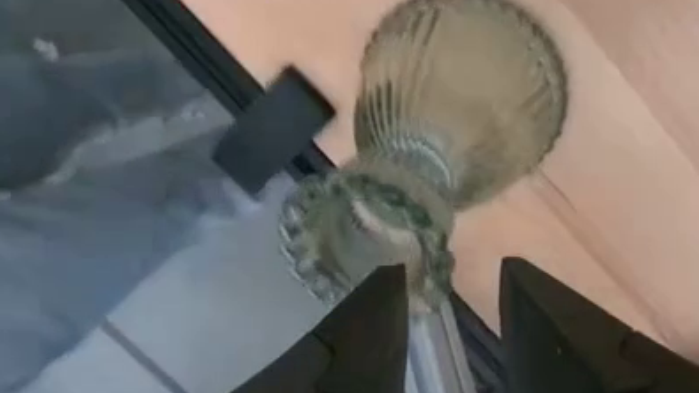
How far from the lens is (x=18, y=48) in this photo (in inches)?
54.35

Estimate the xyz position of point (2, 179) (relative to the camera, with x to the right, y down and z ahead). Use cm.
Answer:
(-40.4, -2.0, 70.8)

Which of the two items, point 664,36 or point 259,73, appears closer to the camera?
point 664,36

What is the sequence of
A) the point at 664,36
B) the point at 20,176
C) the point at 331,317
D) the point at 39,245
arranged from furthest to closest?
the point at 20,176
the point at 39,245
the point at 664,36
the point at 331,317

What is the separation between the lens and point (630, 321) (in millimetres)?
204

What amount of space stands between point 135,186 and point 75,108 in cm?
21.6

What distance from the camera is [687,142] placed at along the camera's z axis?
16.3 centimetres

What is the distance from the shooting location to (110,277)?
2.113 feet

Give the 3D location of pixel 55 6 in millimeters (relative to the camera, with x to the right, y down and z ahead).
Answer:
(-646, -422, 1319)

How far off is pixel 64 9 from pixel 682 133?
55.84 inches

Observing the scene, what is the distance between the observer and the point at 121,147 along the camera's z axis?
91.1 centimetres

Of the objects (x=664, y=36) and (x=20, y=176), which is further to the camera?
(x=20, y=176)

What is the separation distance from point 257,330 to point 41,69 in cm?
94.4

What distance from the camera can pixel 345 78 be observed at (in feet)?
0.653

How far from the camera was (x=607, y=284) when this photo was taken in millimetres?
200

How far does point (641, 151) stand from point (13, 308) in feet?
1.916

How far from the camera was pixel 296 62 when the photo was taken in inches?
8.00

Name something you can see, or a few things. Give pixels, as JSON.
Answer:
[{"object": "greenish glass holder", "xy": [450, 110]}]
